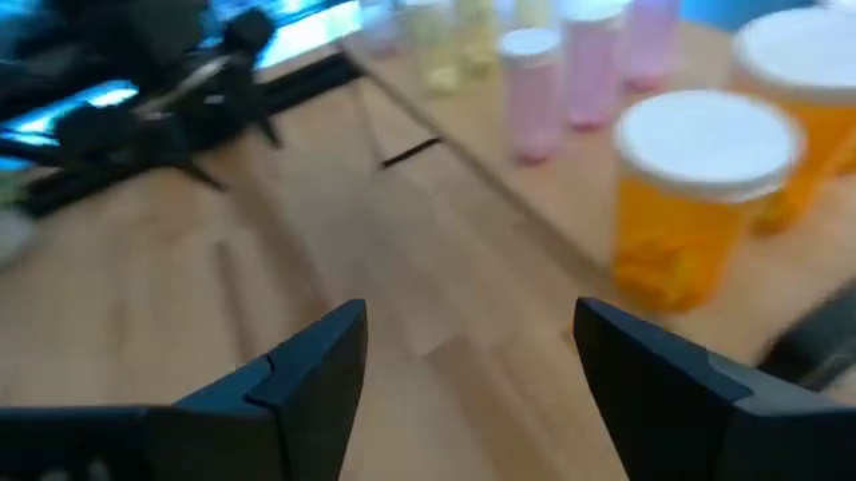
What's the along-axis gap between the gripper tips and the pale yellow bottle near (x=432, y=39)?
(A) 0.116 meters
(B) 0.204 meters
B

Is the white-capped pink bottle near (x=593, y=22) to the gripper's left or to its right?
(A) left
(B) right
B

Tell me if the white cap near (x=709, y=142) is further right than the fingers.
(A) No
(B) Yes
B

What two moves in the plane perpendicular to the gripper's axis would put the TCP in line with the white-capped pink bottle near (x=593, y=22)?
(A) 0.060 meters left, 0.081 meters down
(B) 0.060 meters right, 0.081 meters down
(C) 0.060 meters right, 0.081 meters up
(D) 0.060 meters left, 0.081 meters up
C

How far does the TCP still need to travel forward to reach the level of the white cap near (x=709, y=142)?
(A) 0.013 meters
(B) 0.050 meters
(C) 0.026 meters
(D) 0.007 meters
C

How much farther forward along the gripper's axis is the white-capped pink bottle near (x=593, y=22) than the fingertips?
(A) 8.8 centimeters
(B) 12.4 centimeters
B

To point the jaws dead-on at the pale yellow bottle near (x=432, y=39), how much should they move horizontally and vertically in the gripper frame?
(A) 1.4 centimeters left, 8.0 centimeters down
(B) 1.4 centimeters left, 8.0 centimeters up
B

